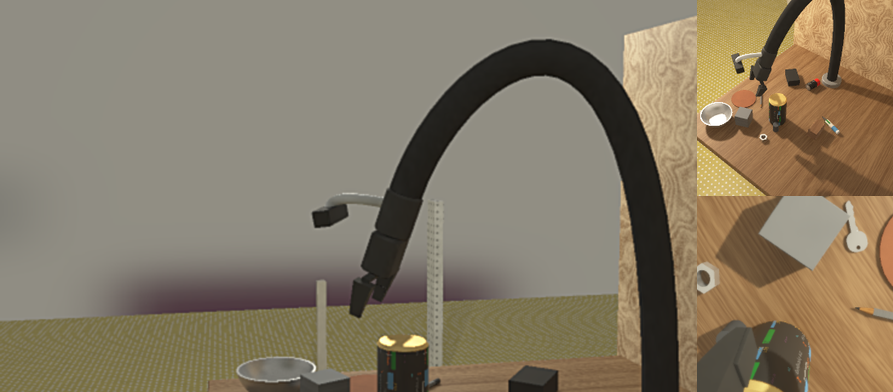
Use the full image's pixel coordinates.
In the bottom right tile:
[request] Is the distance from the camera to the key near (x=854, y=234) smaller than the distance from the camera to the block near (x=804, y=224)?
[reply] nope
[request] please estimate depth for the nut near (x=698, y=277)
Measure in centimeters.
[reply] 26.9
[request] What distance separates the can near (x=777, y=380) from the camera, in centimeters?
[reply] 17.0
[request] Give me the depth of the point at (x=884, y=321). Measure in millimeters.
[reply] 265
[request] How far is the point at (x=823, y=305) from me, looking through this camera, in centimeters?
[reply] 26.8
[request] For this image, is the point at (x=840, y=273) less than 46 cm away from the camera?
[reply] yep
